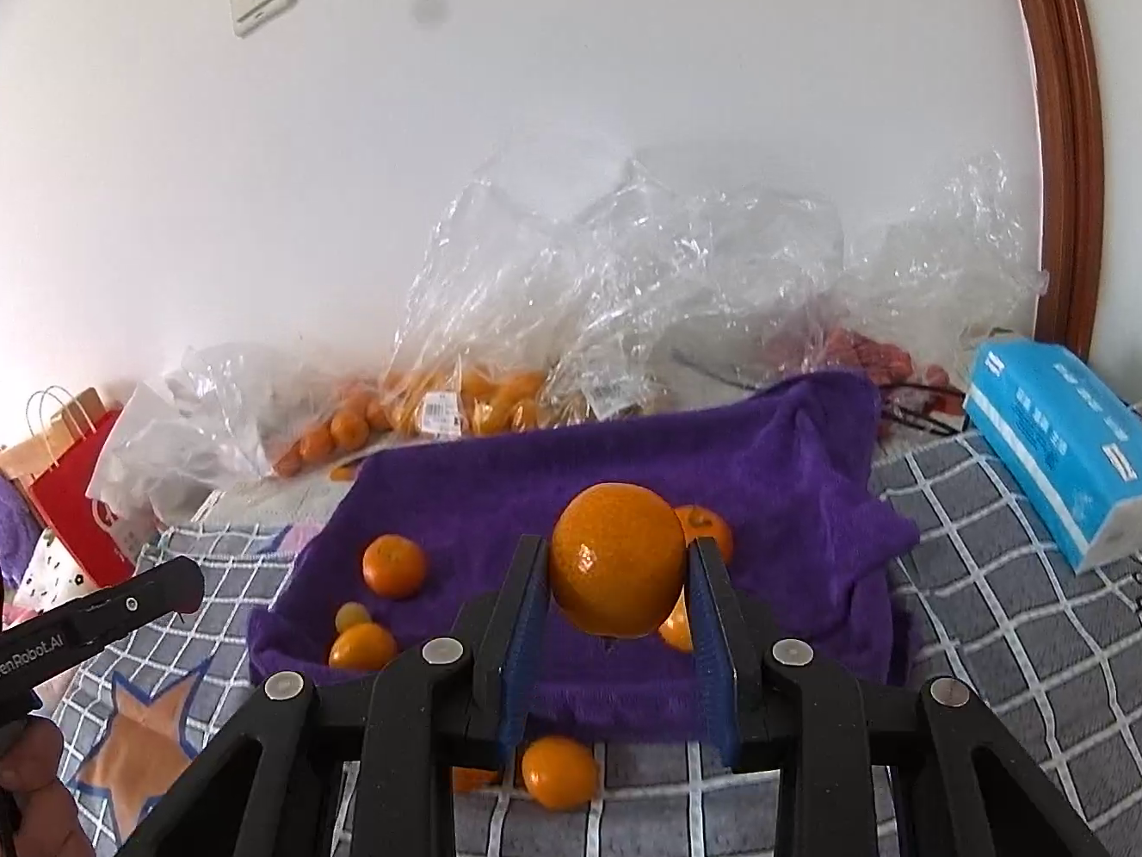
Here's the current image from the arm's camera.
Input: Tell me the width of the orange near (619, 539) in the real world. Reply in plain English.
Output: Maybe 2.8 centimeters.
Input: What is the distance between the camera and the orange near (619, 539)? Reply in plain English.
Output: The orange near (619, 539) sits about 10.5 centimeters away.
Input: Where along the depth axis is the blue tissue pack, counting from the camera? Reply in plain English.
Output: The blue tissue pack sits about 22.6 centimeters away.
